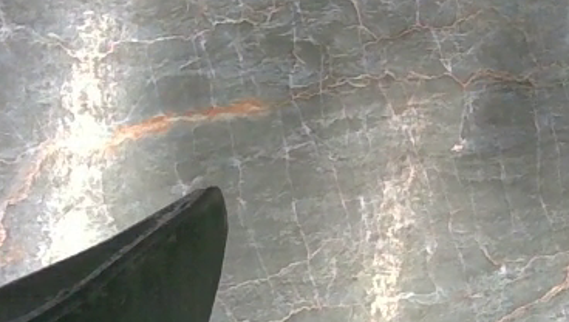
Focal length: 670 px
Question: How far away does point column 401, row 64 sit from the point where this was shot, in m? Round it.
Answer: approximately 0.26m

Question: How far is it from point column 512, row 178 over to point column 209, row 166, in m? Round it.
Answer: approximately 0.12m

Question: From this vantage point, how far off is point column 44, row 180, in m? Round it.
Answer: approximately 0.25m

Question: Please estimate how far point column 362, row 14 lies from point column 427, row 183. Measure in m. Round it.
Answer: approximately 0.07m

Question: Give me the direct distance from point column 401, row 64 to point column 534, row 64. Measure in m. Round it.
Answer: approximately 0.06m

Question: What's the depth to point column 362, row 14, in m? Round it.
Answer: approximately 0.25m

